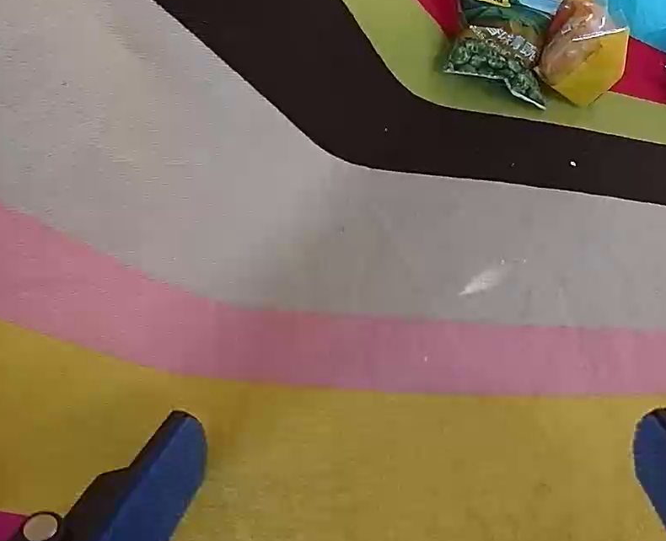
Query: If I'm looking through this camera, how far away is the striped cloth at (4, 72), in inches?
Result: It's 3.3 inches away.
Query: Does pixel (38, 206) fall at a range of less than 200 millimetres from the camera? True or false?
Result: true
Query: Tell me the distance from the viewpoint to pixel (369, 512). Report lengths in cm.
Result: Approximately 11.1 centimetres.
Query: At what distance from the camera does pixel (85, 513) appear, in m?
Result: That's 0.075 metres.
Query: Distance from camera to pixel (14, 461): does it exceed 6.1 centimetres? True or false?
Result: true
